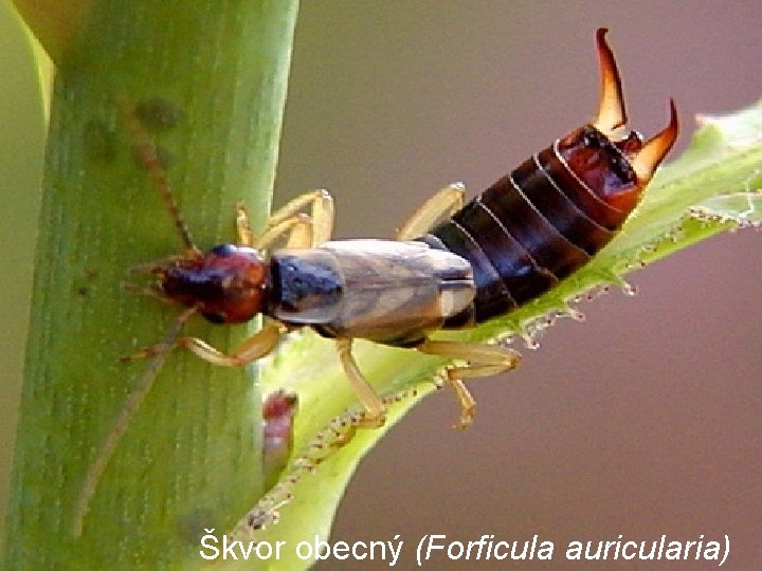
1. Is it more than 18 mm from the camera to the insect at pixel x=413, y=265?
yes
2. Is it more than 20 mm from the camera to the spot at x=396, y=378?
yes
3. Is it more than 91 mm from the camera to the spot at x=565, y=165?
no
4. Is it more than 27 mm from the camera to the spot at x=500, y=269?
yes
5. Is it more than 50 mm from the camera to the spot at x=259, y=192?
no
